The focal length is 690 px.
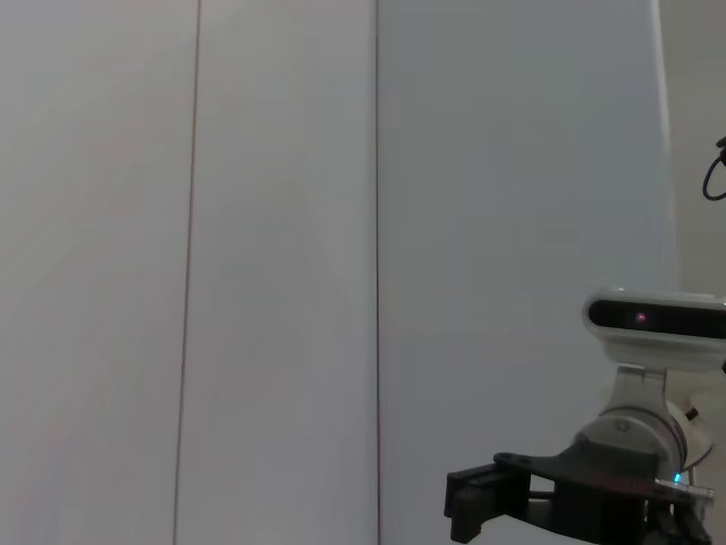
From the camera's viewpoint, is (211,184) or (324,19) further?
(324,19)

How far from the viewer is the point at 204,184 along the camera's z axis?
0.663m

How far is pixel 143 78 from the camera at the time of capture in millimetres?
604

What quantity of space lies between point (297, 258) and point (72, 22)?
1.102ft

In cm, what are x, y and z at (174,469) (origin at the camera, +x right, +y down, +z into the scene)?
(-15.8, 16.9, 60.5)

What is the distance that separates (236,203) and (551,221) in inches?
14.50

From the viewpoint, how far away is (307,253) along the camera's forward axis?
2.621ft

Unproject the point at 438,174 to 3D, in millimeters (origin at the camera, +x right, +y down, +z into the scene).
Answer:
(107, -131, 890)

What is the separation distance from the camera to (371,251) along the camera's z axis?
92.0 centimetres

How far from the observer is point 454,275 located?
0.868m

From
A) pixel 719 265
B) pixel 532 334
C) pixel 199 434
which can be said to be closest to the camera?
pixel 199 434

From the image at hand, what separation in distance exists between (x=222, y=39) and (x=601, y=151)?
0.435m

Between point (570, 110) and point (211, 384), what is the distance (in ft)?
1.681

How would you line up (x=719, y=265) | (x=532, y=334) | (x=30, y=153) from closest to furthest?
(x=30, y=153) < (x=532, y=334) < (x=719, y=265)

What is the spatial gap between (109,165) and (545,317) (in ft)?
1.657

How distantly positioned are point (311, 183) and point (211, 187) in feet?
0.561

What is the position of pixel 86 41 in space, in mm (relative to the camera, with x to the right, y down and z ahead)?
(-212, -185, 552)

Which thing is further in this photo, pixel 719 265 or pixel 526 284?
pixel 719 265

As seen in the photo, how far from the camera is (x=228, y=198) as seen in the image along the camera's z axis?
691 millimetres

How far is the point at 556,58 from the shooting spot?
827mm

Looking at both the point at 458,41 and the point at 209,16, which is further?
the point at 458,41

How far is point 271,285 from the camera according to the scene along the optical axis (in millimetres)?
738

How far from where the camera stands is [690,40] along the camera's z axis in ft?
5.439
